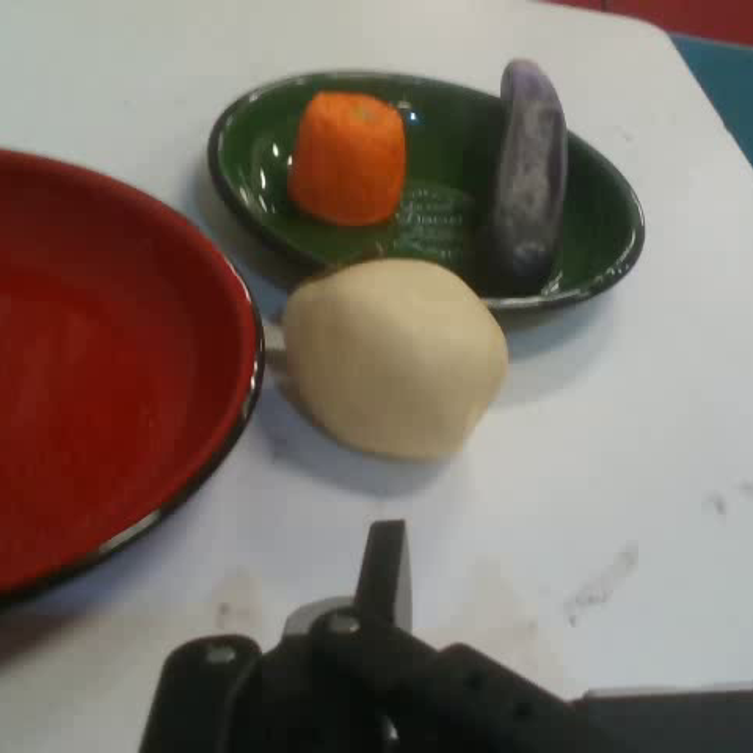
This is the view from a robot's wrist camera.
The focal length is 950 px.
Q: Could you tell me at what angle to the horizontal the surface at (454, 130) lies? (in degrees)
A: Roughly 47 degrees.
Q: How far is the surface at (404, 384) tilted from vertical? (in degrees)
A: Roughly 21 degrees.
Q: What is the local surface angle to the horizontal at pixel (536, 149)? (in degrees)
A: Roughly 11 degrees.
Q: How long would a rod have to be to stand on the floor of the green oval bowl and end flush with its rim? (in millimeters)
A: Roughly 33mm.
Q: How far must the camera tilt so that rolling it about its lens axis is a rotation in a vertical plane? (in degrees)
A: Roughly 41 degrees.
